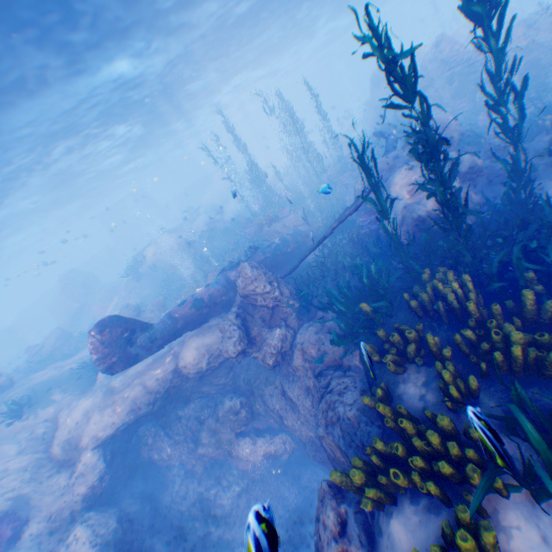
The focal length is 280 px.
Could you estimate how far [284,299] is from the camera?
382 inches

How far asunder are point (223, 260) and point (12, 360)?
3065 centimetres

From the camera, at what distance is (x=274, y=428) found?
38.3 ft

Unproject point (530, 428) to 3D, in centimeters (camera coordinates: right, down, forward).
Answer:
(271, 162, 294)

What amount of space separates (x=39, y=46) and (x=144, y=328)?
468 inches

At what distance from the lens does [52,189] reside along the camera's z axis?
89.4 feet

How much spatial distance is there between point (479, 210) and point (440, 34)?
1615 centimetres

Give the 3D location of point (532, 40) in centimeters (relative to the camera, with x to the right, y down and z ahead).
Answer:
(1139, -1047, 1225)

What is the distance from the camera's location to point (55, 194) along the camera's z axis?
29438 millimetres

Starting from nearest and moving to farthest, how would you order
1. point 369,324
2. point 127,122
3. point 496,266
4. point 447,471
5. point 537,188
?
point 447,471 < point 496,266 < point 369,324 < point 537,188 < point 127,122

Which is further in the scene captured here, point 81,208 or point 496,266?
point 81,208

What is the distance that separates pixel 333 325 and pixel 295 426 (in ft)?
13.3

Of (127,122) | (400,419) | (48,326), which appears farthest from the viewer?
(48,326)

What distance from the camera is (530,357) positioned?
3.80 metres

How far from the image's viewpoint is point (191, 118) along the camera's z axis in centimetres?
3581

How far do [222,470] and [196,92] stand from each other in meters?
31.4

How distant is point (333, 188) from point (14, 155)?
20.7 m

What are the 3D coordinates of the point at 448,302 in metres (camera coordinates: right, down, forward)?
(3.29, 0.50, 5.25)

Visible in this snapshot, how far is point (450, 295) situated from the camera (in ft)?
17.2

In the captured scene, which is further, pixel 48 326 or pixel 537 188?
pixel 48 326

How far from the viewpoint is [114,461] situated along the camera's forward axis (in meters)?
10.2

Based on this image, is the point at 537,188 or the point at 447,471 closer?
the point at 447,471

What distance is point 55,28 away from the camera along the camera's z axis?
10.6 m
